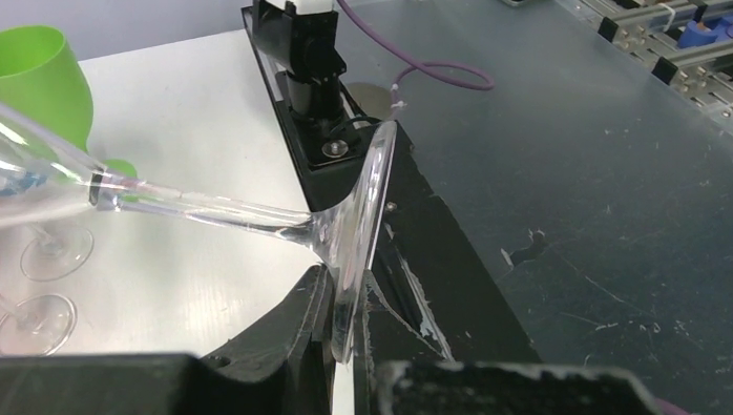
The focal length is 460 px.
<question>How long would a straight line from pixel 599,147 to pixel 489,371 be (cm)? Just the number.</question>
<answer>58.6</answer>
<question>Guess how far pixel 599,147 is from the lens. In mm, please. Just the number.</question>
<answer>547</answer>
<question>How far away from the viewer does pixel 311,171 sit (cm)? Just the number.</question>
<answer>51.2</answer>
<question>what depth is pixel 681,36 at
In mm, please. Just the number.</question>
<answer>703</answer>
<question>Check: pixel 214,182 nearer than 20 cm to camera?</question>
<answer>No</answer>
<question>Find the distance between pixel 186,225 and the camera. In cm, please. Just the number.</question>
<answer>47.1</answer>
